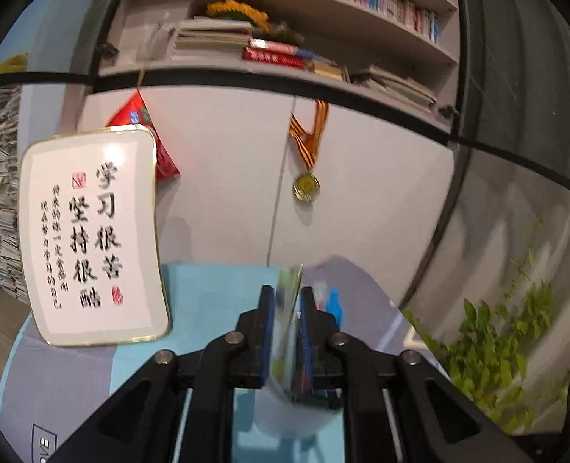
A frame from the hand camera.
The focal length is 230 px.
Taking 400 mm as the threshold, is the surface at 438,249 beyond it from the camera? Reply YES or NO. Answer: YES.
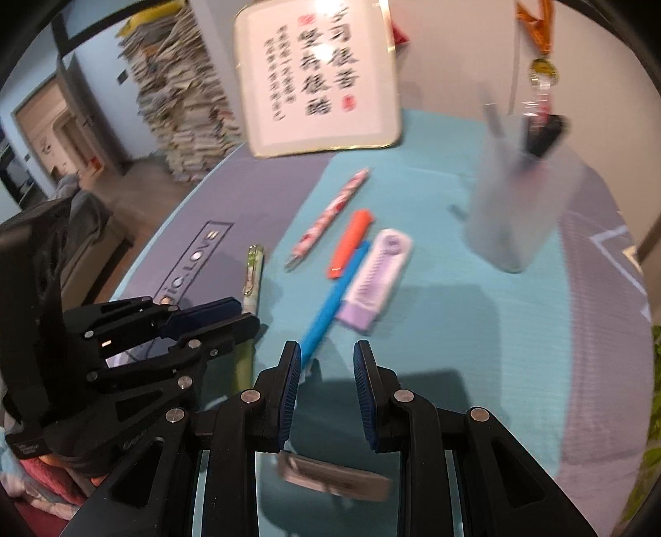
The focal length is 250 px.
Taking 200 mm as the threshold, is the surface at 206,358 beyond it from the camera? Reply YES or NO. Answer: NO.
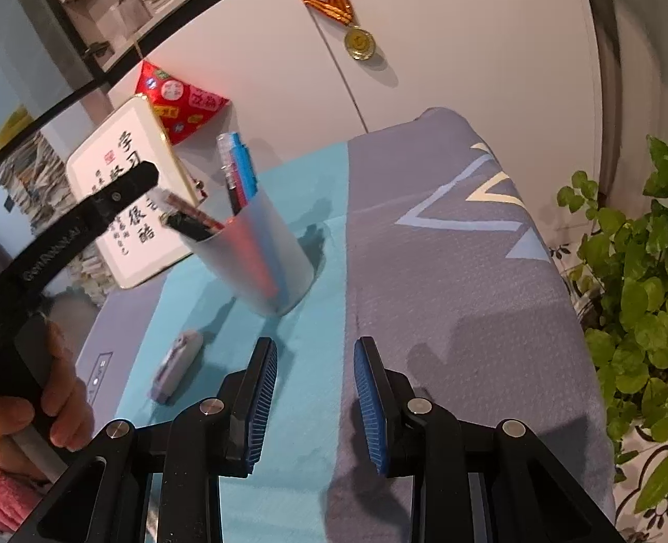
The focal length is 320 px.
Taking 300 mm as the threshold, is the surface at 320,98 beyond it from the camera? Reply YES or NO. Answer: YES.
